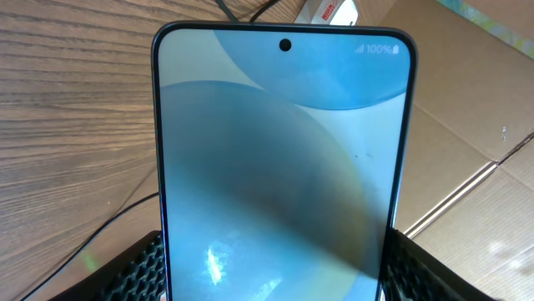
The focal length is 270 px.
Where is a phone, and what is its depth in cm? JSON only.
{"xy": [282, 97], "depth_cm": 7.8}
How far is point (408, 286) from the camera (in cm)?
7.7
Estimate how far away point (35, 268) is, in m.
0.294
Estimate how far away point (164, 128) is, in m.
0.079
